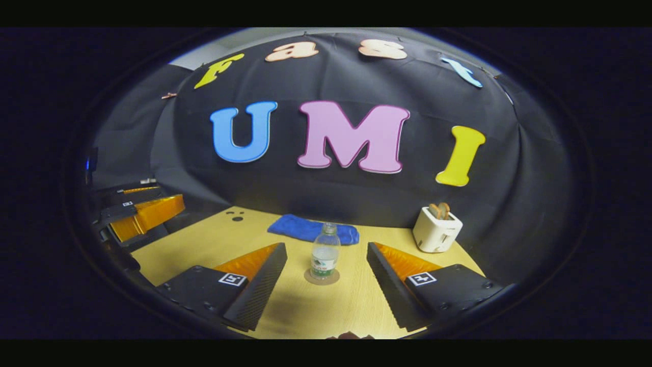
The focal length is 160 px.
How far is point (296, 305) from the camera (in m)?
0.261
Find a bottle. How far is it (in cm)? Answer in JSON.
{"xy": [327, 243], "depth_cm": 29.7}
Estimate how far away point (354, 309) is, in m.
0.255
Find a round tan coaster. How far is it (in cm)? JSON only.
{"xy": [333, 278], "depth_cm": 36.8}
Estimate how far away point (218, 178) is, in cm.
55.4
